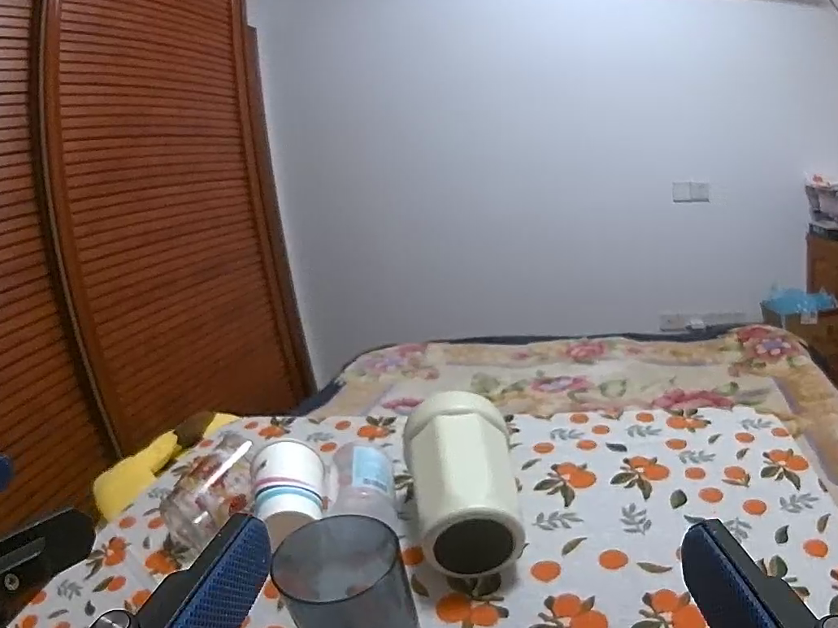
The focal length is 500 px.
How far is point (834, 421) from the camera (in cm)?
87.7
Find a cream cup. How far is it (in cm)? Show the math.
Location: (462, 482)
Edges: (414, 491), (515, 475)
Size in the image = √((515 − 414)² + (491 − 475)²) = 102 px
True size ≈ 7.1 cm
Depth = focal length × true size ÷ size in the image = 500 × 7.1 ÷ 102 = 34.8 cm
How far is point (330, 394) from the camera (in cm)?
135.0
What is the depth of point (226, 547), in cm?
9.2
